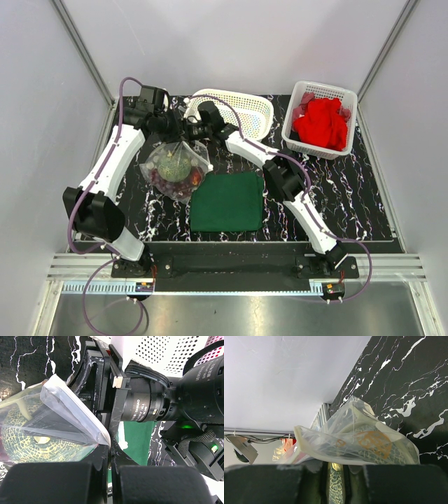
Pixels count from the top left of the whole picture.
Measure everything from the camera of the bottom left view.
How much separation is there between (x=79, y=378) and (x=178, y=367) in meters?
0.354

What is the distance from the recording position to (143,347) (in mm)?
365

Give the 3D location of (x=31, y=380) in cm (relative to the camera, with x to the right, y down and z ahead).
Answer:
(-16.9, -8.4, 28.0)

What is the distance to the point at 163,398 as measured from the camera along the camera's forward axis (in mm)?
146

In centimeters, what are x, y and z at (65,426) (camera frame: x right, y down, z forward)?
(-5.1, 0.6, 14.9)

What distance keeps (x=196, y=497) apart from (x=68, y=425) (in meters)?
0.135

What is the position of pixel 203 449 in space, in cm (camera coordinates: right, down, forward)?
(11.2, 3.5, 16.6)

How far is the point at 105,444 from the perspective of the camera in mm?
115

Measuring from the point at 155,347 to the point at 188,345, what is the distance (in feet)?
0.290

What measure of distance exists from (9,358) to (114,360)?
0.249 m

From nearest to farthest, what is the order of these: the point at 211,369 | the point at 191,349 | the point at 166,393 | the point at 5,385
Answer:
the point at 211,369
the point at 166,393
the point at 5,385
the point at 191,349

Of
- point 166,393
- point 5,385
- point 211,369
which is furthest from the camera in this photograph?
point 5,385

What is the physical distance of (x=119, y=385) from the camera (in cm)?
10.3

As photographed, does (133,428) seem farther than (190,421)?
Yes

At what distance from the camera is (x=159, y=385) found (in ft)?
0.479

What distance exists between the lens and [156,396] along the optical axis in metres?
0.143

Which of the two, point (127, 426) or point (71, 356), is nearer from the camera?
point (71, 356)

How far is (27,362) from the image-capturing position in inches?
10.58

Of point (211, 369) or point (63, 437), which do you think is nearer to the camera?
point (211, 369)

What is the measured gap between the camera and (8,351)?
0.824ft

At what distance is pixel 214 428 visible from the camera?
14.1 centimetres

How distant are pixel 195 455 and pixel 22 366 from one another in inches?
13.07

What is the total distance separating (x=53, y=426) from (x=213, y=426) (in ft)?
0.562
